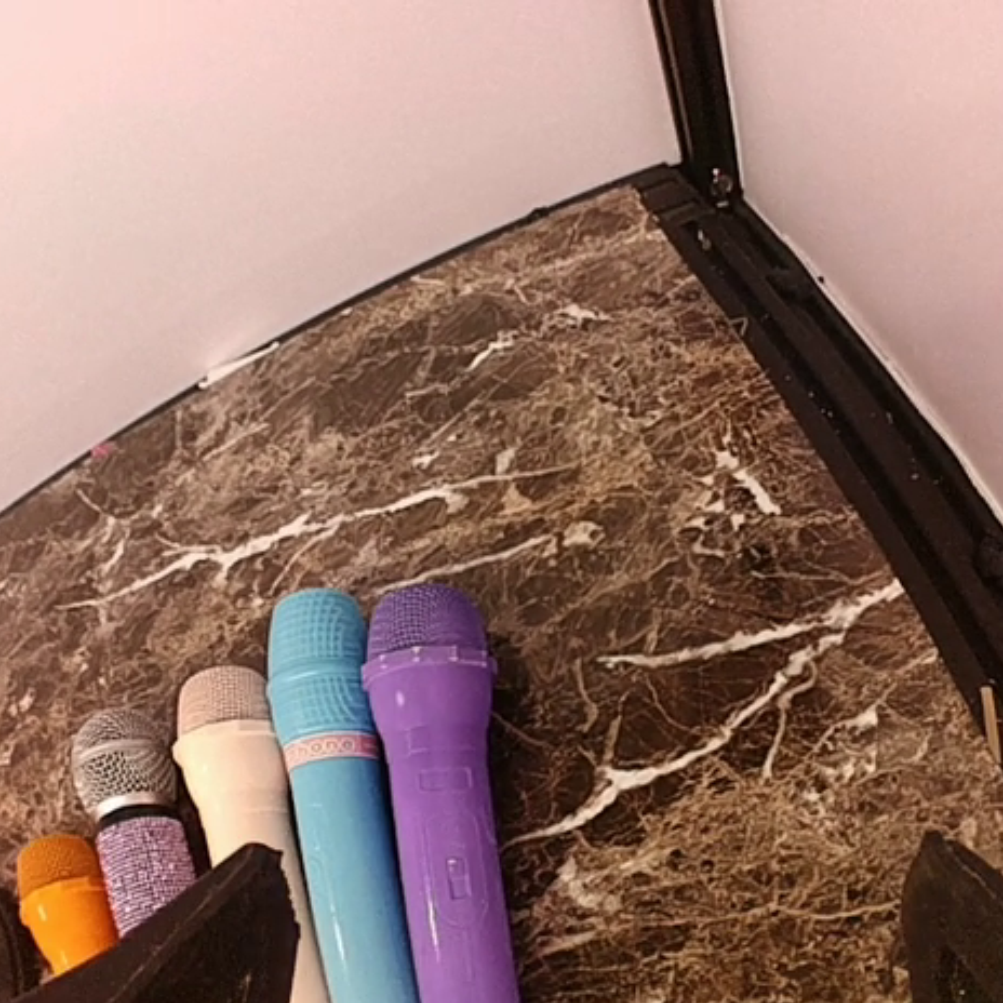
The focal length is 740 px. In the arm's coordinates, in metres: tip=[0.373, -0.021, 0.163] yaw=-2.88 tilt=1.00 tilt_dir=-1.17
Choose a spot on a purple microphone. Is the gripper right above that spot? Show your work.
Purple microphone: at (429, 671)
Going straight down, the gripper lands at: (702, 910)
Gap right in the image ≈ -0.084 m
Gap up in the image ≈ 0.078 m
Image right, in the arm's axes = (cos(yaw), sin(yaw)) = (cos(-2.88), sin(-2.88)) = (-0.966, -0.259)
Image up, in the arm's axes = (-sin(yaw), cos(yaw)) = (0.259, -0.966)
Move = gap right × image right + gap up × image up = -0.084 × (-0.966, -0.259) + 0.078 × (0.259, -0.966) = (0.101, -0.054) m
Target = tip + move = (0.373, -0.021) + (0.101, -0.054) = (0.474, -0.075) m
Length of the move = √(0.101² + (-0.054)²) = 0.115 m
Lined up (within 0.02 m)? 0.115 ≥ 0.02, so no
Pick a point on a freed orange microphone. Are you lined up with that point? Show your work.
Freed orange microphone: at (63, 898)
Going straight down, the gripper lands at: (702, 910)
Gap right in the image ≈ -0.261 m
Gap up in the image ≈ -0.021 m
Image right, in the arm's axes = (cos(yaw), sin(yaw)) = (cos(-2.88), sin(-2.88)) = (-0.966, -0.259)
Image up, in the arm's axes = (-sin(yaw), cos(yaw)) = (0.259, -0.966)
Move = gap right × image right + gap up × image up = -0.261 × (-0.966, -0.259) + (-0.021) × (0.259, -0.966) = (0.247, 0.088) m
Target = tip + move = (0.373, -0.021) + (0.247, 0.088) = (0.620, 0.067) m
Length of the move = √(0.247² + 0.088²) = 0.262 m
Lined up (within 0.02 m)? 0.262 ≥ 0.02, so no
